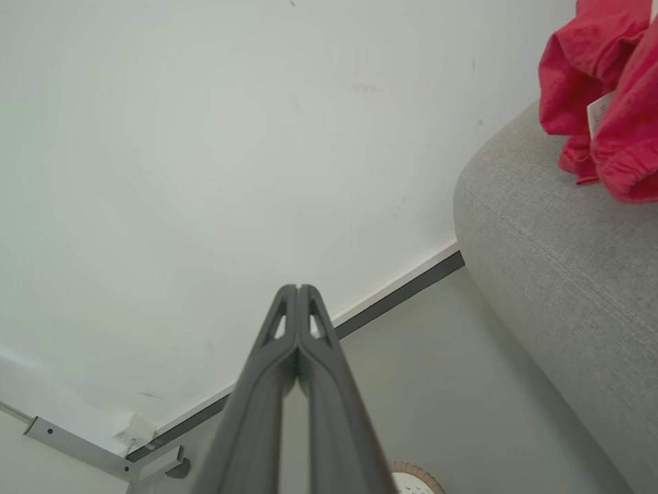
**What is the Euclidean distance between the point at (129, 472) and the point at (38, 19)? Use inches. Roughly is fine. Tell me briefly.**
The distance from the point at (129, 472) to the point at (38, 19) is 40 inches.

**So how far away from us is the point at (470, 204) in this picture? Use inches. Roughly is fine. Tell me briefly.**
From the lens, the point at (470, 204) is about 15 inches away.

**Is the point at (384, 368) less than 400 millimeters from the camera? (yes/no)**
No

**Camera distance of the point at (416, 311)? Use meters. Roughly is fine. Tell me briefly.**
The range from the camera to the point at (416, 311) is 0.76 meters.

